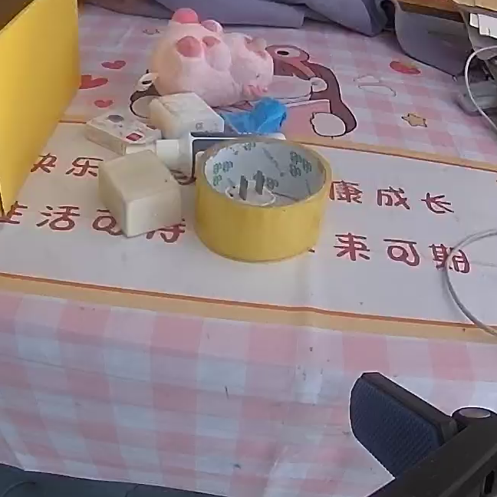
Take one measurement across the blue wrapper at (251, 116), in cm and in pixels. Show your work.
Physical size: about 5.4 cm
Edges: (222, 116), (287, 116)
Apparent size = 287 - 222 = 65 px
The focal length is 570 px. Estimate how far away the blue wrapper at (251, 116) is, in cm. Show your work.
Depth = focal length * physical size / apparent size = 570 * 5.4 / 65 = 47.4 cm
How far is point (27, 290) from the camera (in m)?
0.332
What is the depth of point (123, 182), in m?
0.365
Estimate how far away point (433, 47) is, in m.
0.633
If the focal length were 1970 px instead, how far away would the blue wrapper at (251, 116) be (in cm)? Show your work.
Depth = focal length * physical size / apparent size = 1970 * 5.4 / 65 = 163.7 cm
